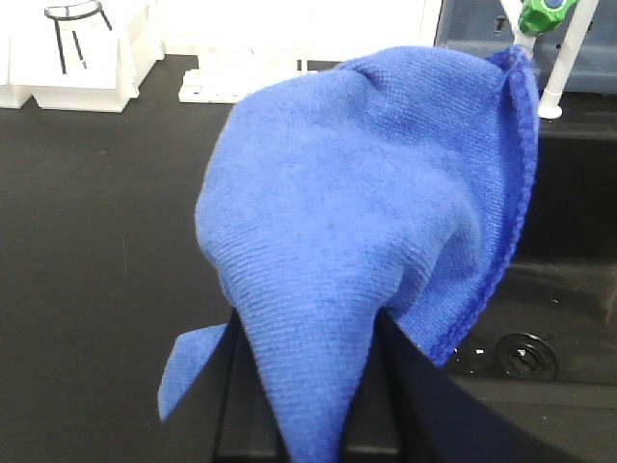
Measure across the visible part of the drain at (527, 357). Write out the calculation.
Actual span ≈ 8.8 cm
Endpoints: (496, 357), (555, 357)
Apparent span = 555 − 496 = 59 px
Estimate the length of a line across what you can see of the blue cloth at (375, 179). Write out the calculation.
Actual span ≈ 8.9 cm
Endpoints: (329, 71), (450, 355)
Apparent span = √((450 − 329)² + (355 − 71)²) = 309 px
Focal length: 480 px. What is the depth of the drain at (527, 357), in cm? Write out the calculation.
Distance = focal length × actual span / apparent span = 480 × 8.8 / 59 = 71.6 cm
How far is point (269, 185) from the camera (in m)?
0.11
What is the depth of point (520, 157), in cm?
13.6
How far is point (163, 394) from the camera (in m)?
0.15
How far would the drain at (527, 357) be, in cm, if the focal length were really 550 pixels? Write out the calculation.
Distance = focal length × actual span / apparent span = 550 × 8.8 / 59 = 82.0 cm
